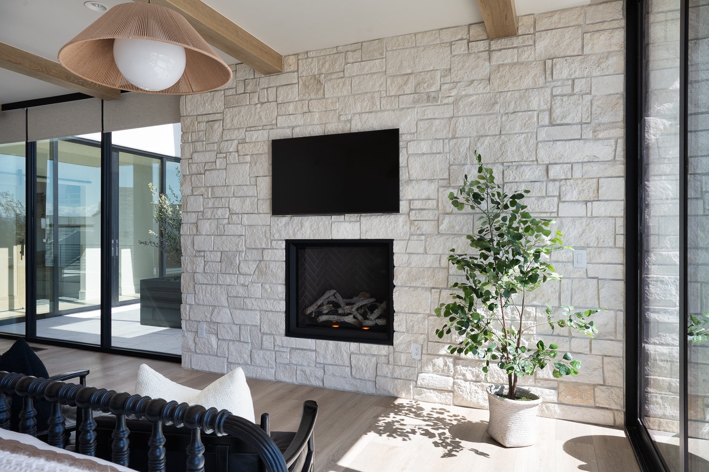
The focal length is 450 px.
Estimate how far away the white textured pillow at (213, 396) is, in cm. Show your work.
Edges: (138, 370), (251, 397)
True span ≈ 30.9 cm
Span in pixels = √((251 − 138)² + (397 − 370)²) = 116 px
Depth = focal length × true span / span in pixels = 450 × 30.9 / 116 = 119.9 cm
